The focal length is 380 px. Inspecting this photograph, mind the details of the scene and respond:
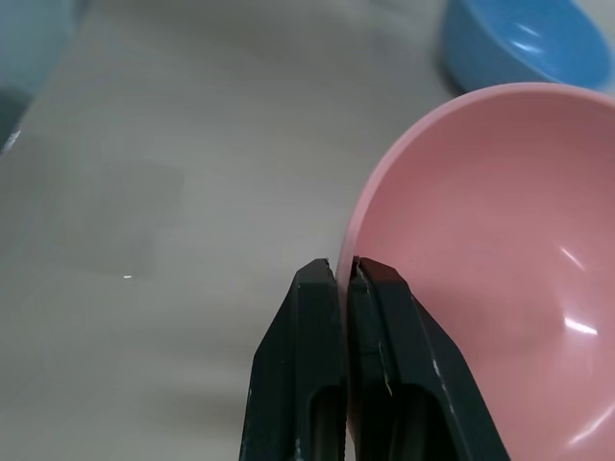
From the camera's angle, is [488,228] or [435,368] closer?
[435,368]

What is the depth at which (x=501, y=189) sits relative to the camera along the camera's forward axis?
12.5 centimetres

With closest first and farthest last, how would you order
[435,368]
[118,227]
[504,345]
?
[435,368] → [504,345] → [118,227]

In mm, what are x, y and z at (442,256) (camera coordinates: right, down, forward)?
(46, 9, 123)

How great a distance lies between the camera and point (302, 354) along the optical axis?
6.1cm

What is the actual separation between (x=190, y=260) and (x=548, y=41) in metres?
0.334

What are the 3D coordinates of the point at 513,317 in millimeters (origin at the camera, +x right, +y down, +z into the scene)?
(73, 30, 129)

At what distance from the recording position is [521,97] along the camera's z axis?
9.6 cm

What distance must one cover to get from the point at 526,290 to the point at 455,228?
0.036 metres

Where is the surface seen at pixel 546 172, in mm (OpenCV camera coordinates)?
(81, -19, 124)

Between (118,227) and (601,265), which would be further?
(118,227)

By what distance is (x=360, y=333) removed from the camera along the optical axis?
0.068m

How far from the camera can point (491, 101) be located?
9.3 cm

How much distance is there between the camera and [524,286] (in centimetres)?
13.1

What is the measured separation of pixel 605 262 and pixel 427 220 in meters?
0.071

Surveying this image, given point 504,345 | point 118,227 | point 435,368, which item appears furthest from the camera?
point 118,227

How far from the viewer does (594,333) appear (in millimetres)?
132

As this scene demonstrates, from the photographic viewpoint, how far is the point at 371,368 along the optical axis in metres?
0.062

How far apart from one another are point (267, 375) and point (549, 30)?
0.372 m

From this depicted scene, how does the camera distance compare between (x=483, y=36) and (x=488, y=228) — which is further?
(x=483, y=36)

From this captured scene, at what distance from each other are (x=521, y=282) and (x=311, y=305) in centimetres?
9.7

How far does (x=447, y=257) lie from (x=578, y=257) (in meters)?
0.052

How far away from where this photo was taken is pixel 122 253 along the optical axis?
6.85 inches
